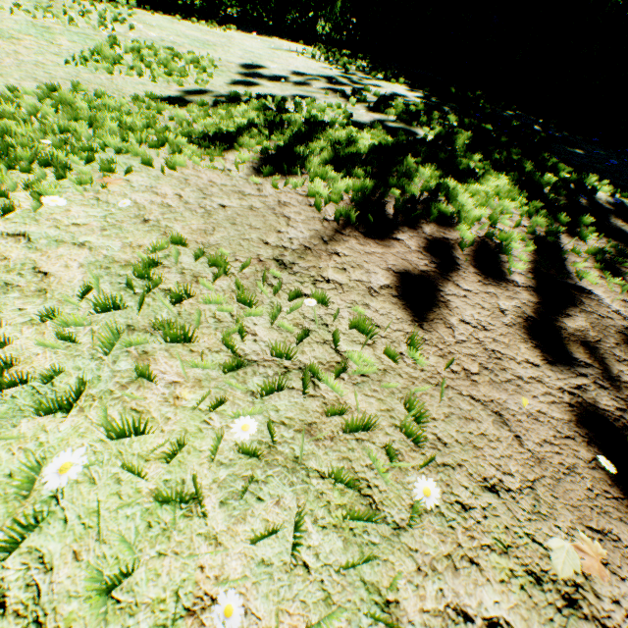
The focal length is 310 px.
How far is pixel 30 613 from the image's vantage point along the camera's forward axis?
648 mm

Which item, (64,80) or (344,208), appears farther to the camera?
(64,80)

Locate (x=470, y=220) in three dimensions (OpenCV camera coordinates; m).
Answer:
(1.13, -0.67, 2.26)

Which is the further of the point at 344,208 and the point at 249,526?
the point at 344,208

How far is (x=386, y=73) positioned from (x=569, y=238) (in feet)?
20.9

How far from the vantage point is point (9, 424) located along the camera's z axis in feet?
2.89

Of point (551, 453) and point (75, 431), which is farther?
point (551, 453)

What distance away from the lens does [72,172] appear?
196 cm

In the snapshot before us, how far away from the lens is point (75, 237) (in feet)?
4.99

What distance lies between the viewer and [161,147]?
243 cm

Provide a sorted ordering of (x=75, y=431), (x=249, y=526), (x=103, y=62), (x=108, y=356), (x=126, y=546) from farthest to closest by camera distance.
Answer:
(x=103, y=62)
(x=108, y=356)
(x=75, y=431)
(x=249, y=526)
(x=126, y=546)

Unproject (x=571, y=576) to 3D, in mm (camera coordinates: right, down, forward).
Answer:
(683, 696, 833)

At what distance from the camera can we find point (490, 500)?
94 centimetres

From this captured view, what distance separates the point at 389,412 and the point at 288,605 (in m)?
0.60

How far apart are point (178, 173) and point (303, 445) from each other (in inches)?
81.0

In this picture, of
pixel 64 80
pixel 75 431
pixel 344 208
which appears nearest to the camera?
pixel 75 431

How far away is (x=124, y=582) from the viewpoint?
702 millimetres

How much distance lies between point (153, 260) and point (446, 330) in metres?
1.40

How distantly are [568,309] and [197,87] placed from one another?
4422 millimetres

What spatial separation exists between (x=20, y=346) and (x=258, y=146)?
7.80ft

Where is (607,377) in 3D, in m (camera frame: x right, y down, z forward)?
(1.40, 0.30, 1.50)

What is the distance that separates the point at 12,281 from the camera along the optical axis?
4.15 ft

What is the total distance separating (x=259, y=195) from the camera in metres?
2.18
